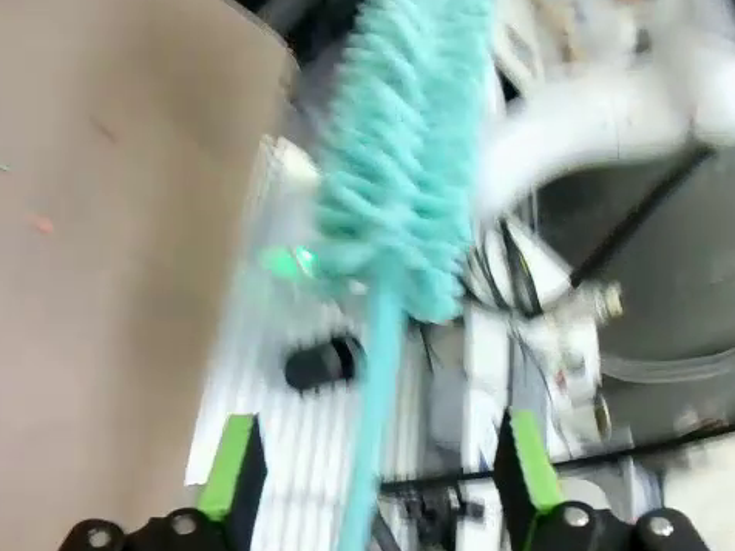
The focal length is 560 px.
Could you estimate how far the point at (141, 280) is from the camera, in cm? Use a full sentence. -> The range from the camera to the point at (141, 280) is 55.4 cm.
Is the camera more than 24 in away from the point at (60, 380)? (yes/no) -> no
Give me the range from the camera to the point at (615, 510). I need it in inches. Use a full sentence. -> The point at (615, 510) sits 36.0 in from the camera.
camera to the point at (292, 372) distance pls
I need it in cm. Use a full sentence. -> The camera sees the point at (292, 372) at a depth of 82.4 cm.
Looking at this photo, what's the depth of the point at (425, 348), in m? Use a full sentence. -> The distance from the camera to the point at (425, 348) is 1.091 m.
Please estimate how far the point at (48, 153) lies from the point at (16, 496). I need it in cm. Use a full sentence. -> The straight-line distance between the point at (48, 153) and the point at (16, 496) is 34.3 cm.
